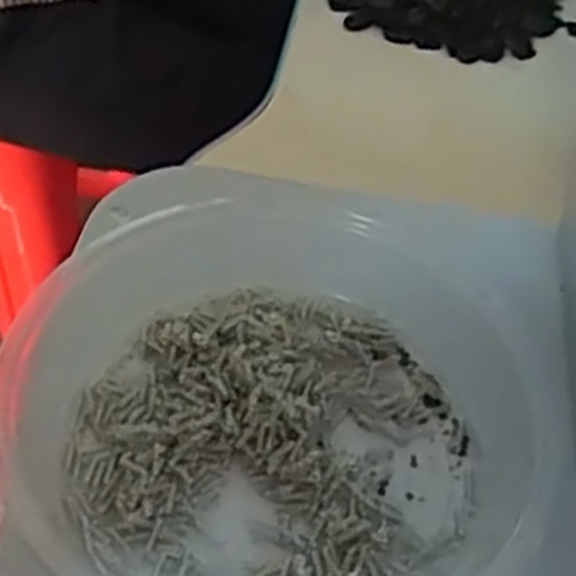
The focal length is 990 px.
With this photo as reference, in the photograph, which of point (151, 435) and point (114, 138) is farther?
point (114, 138)

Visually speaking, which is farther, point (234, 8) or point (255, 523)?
point (234, 8)

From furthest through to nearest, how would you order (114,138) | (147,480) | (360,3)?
(114,138) → (360,3) → (147,480)

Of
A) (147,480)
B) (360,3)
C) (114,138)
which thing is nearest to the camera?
(147,480)

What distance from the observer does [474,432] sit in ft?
1.258

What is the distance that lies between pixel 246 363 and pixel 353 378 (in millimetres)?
45

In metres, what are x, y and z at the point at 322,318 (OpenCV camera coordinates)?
(0.014, 0.012, 0.403)

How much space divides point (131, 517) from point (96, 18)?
55.3 centimetres

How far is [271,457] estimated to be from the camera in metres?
0.357

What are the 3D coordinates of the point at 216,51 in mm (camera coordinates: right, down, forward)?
(-63, -208, 875)

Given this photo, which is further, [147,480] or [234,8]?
[234,8]

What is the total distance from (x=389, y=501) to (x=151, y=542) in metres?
0.086

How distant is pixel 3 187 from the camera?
0.963m

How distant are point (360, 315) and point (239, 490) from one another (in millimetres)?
90

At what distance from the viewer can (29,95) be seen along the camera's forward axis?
789mm

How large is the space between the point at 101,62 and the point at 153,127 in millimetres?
67

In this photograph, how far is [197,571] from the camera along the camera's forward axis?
0.332 meters

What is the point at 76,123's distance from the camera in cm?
79.6

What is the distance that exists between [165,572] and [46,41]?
54.8cm

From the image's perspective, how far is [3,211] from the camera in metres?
0.946

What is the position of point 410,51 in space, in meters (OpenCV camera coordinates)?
(0.088, -0.169, 0.705)

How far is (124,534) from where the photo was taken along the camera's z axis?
0.340 meters

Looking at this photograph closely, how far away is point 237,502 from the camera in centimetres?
35.5
